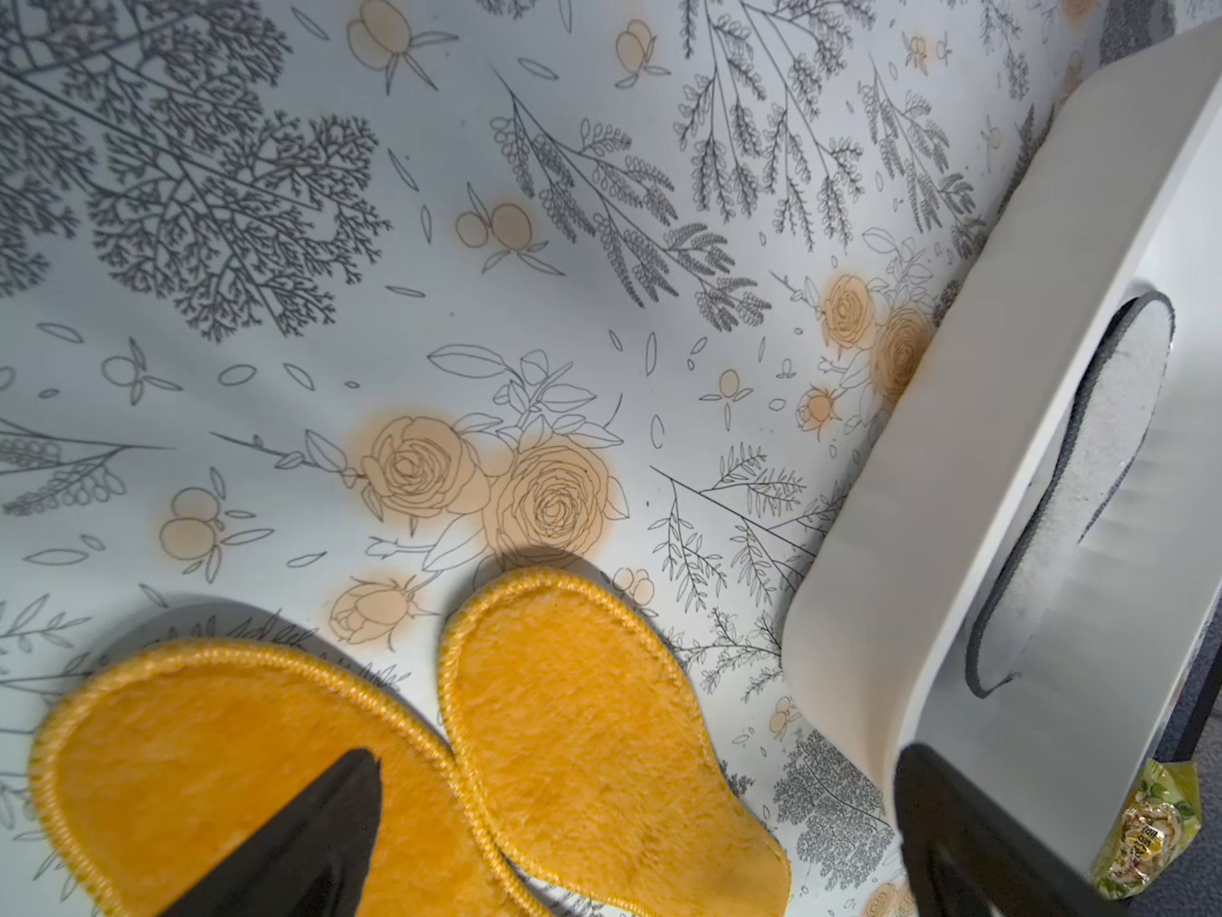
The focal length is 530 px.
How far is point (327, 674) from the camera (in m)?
0.140
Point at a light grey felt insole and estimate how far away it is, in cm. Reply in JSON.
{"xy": [1113, 401], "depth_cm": 30.3}
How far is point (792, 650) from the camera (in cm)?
21.5
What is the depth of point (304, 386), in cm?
12.9
